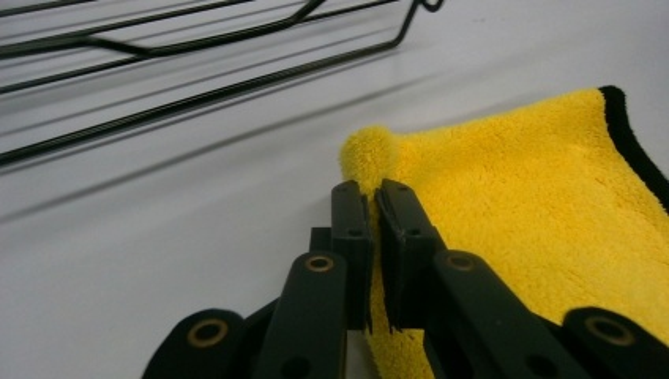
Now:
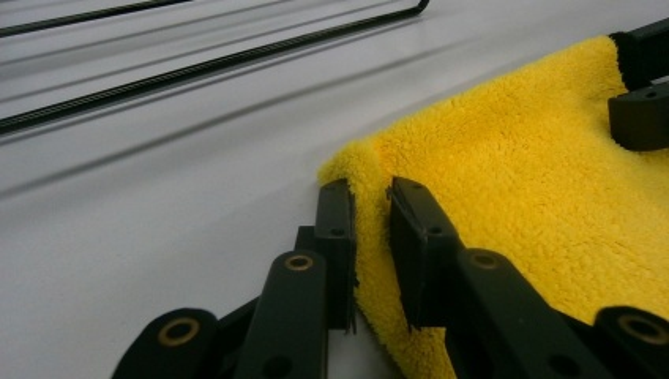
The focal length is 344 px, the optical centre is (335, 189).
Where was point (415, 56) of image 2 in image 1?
[389, 88]
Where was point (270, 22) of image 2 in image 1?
[259, 55]
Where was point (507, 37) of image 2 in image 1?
[476, 70]
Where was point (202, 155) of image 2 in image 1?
[193, 180]
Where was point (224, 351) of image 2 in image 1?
on the gripper
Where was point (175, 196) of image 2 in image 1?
[170, 216]
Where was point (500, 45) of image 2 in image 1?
[469, 78]
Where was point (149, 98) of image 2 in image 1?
[149, 127]
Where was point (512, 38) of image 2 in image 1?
[480, 71]
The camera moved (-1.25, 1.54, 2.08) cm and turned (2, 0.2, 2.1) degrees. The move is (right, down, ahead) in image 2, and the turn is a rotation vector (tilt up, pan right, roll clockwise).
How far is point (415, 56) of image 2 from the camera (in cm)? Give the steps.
Same point in image 1: (389, 88)
Lens distortion: small
Corrected for the turn = (389, 88) rotated by (-2, -0.2, -2.1) degrees = (384, 99)
Disparity in y = 99 − 56 = 43 px
Pixels from centre = 99 − 189 = -90 px
Depth = (focal length × move down − pixels from centre × move ahead) / disparity = (344 × 1.54 − (-90) × 2.08) / 43 = (529.76 − (-187.2)) / 43 = 716.96 / 43 = 16.7 cm
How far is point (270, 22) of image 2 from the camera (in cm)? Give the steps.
Same point in image 1: (259, 55)
Lens distortion: small
Corrected for the turn = (259, 55) rotated by (-2, -0.2, -2.1) degrees = (254, 71)
Disparity in y = 71 − 22 = 49 px
Pixels from centre = 71 − 189 = -118 px
Depth = (focal length × move down − pixels from centre × move ahead) / disparity = (344 × 1.54 − (-118) × 2.08) / 49 = (529.76 − (-245.44)) / 49 = 775.2 / 49 = 15.8 cm
